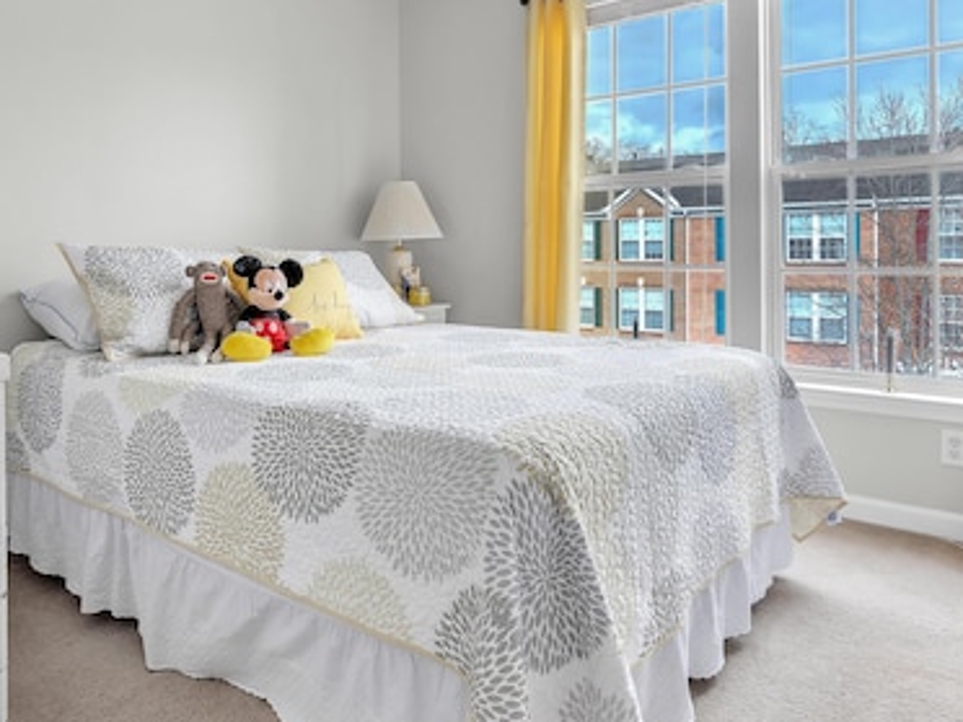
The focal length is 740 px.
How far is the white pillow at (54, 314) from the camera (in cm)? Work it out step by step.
Opposite edges: (21, 290), (99, 349)
Actual span across the line of sight ≈ 32.5 cm
Apparent span = sqrt((99 - 21)^2 + (349 - 290)^2) = 98 px
Distance = focal length * actual span / apparent span = 740 * 32.5 / 98 = 245.4 cm
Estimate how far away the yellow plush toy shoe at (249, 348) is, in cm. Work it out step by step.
Opposite edges: (220, 350), (273, 350)
Actual span across the line of sight ≈ 15.5 cm
Apparent span = 273 - 220 = 53 px
Distance = focal length * actual span / apparent span = 740 * 15.5 / 53 = 216.4 cm
